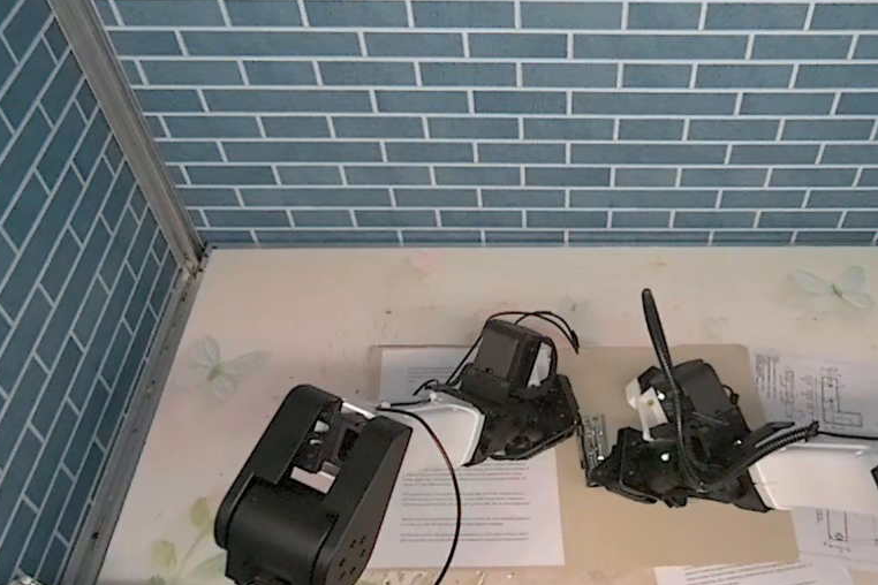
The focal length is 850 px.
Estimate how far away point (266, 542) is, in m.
0.559
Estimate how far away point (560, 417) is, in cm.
94.2
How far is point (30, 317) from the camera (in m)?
0.896
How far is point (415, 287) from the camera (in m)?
1.205
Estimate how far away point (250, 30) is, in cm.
101.3
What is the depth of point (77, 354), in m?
1.001
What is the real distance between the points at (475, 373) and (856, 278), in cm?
63.8
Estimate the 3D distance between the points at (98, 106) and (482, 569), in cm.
73.9
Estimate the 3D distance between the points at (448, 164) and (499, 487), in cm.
45.9
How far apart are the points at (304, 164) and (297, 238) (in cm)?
16.0
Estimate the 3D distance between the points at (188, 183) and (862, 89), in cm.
92.3
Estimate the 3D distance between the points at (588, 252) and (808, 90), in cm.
37.6
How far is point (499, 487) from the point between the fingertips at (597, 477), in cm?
11.4
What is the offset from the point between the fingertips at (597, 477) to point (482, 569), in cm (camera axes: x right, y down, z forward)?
-12.8, 9.0, -6.0
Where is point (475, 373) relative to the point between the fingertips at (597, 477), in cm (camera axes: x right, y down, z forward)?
-12.9, -12.8, -13.1
